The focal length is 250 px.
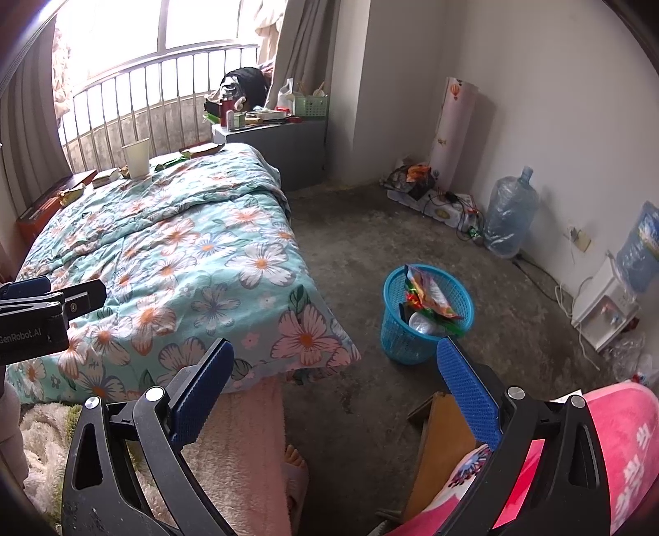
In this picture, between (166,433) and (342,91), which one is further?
(342,91)

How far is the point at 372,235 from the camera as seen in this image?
114.9cm

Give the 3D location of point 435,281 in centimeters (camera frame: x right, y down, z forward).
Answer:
(29.0, 3.2, 70.7)

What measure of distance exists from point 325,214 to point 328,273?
410 millimetres

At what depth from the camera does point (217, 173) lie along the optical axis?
0.415 meters

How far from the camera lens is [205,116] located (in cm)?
137.8

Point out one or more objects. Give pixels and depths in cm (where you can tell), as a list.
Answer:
- brown box (441, 445): 37.3 cm
- blue trash basket (426, 316): 54.0 cm
- grey nightstand (268, 149): 114.3 cm
- water jug (509, 210)

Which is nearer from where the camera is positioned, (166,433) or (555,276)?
(166,433)

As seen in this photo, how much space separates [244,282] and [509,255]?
135.7cm

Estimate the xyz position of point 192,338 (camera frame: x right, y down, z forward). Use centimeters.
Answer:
(-13.5, 6.3, 20.3)

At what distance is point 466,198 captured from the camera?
131.6cm

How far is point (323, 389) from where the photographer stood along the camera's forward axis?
63.1 centimetres

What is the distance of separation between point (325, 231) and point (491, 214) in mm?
869

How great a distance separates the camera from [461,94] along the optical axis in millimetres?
973

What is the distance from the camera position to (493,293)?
3.120 ft

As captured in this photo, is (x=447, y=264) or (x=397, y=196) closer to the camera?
(x=447, y=264)

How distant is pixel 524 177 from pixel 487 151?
13.17 inches

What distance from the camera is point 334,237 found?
43.76 inches
